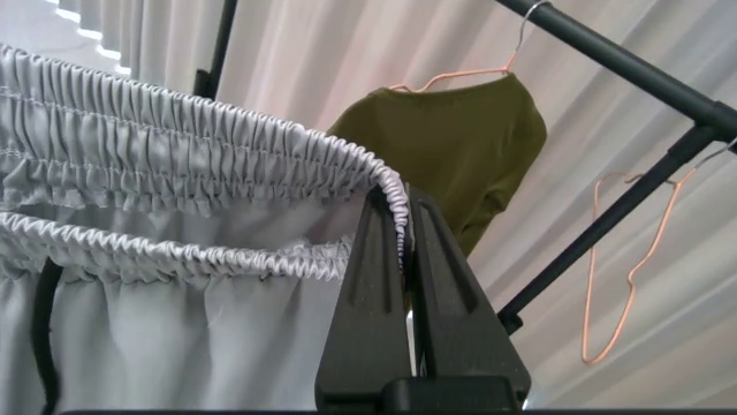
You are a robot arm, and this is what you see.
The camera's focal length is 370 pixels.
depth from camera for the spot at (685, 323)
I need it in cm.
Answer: The spot at (685, 323) sits about 101.9 cm away.
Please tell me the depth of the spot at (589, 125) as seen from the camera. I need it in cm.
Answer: It's 100.1 cm away.
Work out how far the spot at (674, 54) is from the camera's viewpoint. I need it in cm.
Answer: Depth: 85.2 cm.
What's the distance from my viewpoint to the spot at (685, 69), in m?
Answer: About 0.849 m from the camera.
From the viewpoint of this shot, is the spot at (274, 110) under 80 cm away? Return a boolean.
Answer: False
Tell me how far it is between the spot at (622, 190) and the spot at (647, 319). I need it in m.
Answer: 0.401 m or so.
